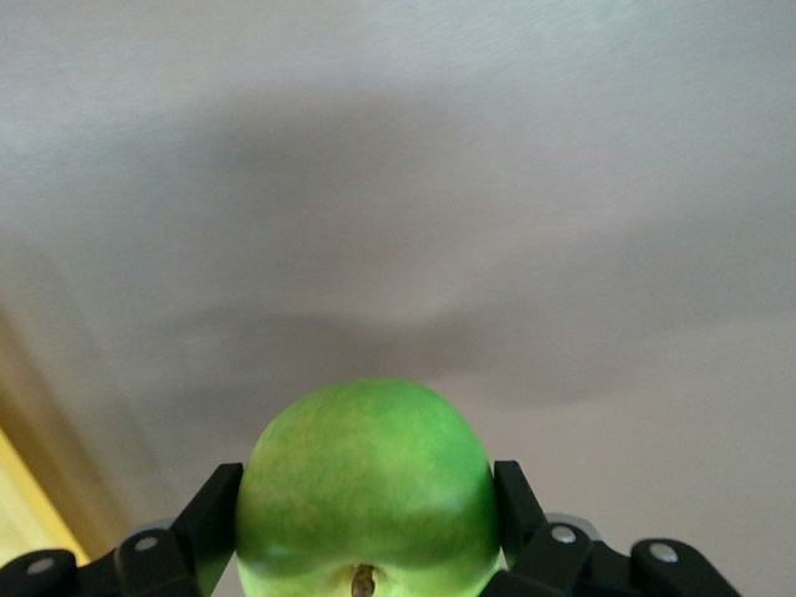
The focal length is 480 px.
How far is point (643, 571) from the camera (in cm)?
9.5
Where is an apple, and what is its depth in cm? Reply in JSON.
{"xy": [366, 498], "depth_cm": 12.0}
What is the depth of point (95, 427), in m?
0.277
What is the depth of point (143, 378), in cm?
26.1
